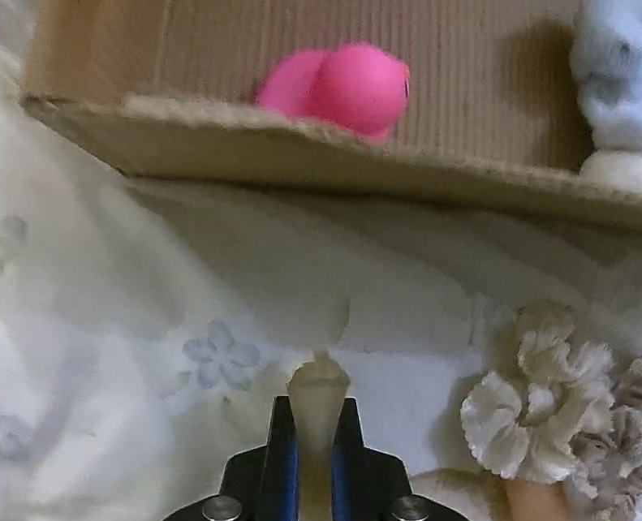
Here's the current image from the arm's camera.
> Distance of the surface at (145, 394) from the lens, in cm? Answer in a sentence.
From the viewpoint of this photo, the surface at (145, 394) is 13.6cm away.
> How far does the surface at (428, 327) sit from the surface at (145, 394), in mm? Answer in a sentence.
The vector from the surface at (145, 394) to the surface at (428, 327) has a length of 91mm.
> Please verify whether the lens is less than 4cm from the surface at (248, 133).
Nope.
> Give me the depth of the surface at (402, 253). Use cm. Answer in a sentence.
Relative to the camera, the surface at (402, 253) sits at a depth of 16.1cm.
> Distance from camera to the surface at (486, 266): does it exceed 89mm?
Yep.
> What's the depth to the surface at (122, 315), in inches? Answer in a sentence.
From the viewpoint of this photo, the surface at (122, 315) is 5.4in away.
